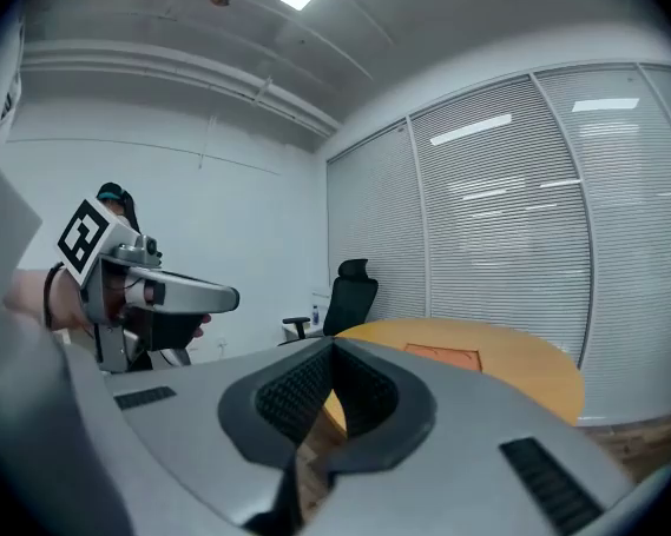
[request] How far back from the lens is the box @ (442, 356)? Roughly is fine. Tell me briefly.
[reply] The camera sees the box @ (442, 356) at a depth of 0.48 meters.
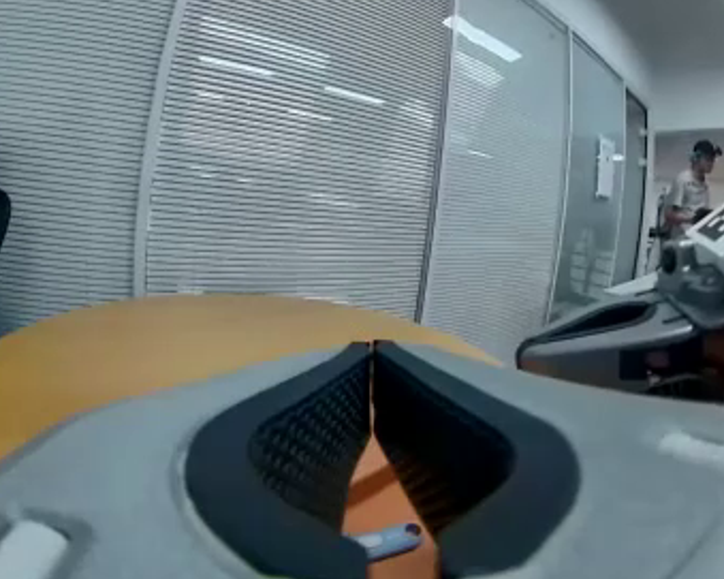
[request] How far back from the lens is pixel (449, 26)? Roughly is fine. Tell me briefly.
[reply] The camera sees pixel (449, 26) at a depth of 1.08 meters.
